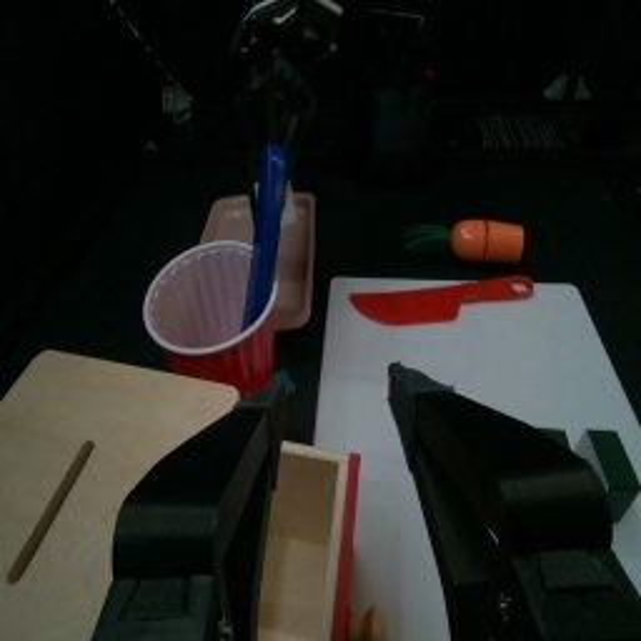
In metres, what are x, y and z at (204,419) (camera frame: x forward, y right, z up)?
(0.211, -0.064, -0.038)

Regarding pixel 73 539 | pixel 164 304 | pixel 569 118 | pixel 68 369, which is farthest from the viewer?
pixel 569 118

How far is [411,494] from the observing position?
0.283 meters

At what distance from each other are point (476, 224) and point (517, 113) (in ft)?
1.099

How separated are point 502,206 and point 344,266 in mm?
220

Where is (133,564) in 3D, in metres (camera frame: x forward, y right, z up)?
(0.070, -0.034, -0.032)

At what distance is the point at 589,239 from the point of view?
1.445ft

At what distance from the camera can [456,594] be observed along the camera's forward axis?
10.0cm

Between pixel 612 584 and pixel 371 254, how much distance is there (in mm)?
398

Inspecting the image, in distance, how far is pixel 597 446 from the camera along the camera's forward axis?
25.6 cm

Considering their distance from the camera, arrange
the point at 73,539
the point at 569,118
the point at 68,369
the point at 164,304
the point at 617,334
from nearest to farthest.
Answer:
the point at 73,539
the point at 68,369
the point at 164,304
the point at 617,334
the point at 569,118

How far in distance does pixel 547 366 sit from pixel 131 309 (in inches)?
16.66

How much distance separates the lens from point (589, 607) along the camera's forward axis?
64 mm

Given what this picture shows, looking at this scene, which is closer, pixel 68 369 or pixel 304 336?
pixel 68 369

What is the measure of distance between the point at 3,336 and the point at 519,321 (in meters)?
0.526

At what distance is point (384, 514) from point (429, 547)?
34mm

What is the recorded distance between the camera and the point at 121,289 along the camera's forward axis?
0.450 m

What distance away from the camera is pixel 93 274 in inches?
18.54

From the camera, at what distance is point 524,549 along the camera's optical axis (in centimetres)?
7.0

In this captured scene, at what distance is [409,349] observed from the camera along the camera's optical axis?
36.2 cm

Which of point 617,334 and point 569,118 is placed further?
point 569,118

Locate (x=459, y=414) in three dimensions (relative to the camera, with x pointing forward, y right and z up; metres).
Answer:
(0.099, 0.036, -0.017)

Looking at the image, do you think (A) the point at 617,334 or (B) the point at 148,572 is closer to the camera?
(B) the point at 148,572
